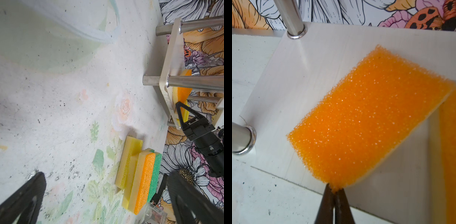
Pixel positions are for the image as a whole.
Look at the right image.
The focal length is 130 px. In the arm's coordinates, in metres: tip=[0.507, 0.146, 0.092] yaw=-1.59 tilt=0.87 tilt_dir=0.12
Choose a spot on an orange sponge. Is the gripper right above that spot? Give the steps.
Orange sponge: at (367, 120)
Spot straight below the gripper: (338, 186)
Error right in the picture ≈ 0.027 m
Error up in the picture ≈ 0.048 m
Picture right, in the arm's axes = (cos(yaw), sin(yaw)) = (cos(-1.59), sin(-1.59)) = (-0.019, -1.000)
Picture up, in the arm's axes = (-sin(yaw), cos(yaw)) = (1.000, -0.019)
Move = error right × picture right + error up × picture up = 0.027 × (-0.019, -1.000) + 0.048 × (1.000, -0.019) = (0.047, -0.028) m
Goal = tip + move = (0.507, 0.146) + (0.047, -0.028) = (0.554, 0.118) m
Length of the move = √(0.047² + (-0.028)²) = 0.055 m
Lined up (within 0.02 m)? 0.055 ≥ 0.02, so no
